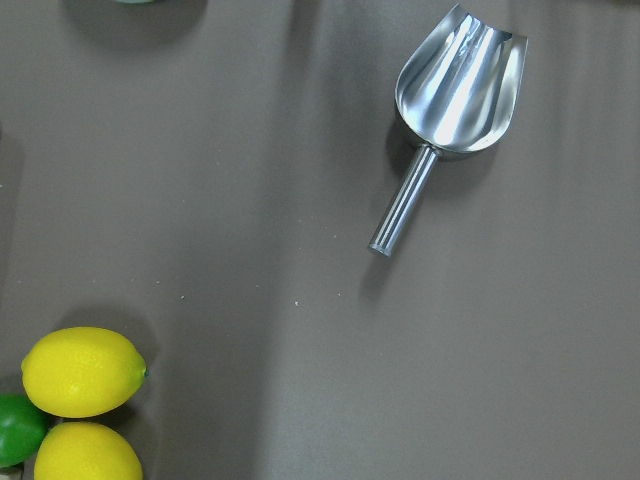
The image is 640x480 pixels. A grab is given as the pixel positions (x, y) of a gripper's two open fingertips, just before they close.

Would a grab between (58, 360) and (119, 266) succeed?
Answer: No

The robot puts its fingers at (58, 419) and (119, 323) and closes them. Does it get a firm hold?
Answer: Yes

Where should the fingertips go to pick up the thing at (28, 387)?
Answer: [[81, 424], [98, 315]]

